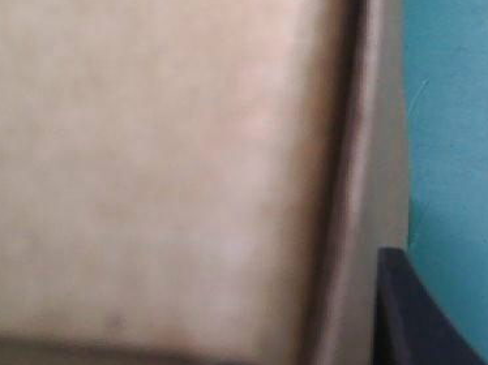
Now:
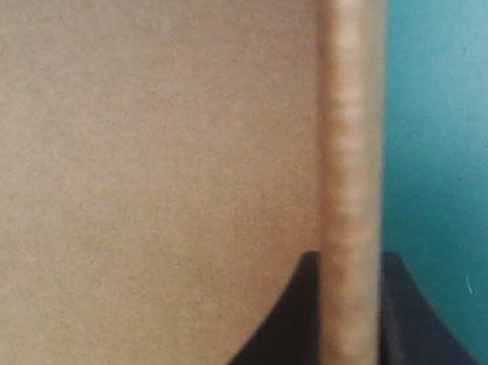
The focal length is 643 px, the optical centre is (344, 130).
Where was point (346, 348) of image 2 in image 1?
moved
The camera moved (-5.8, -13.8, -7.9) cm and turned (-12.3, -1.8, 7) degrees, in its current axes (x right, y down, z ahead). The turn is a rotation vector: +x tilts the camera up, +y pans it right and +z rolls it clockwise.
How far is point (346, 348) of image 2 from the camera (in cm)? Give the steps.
Same point in image 1: it moved, so can't triangulate
Estimated depth ~ 7.8 cm
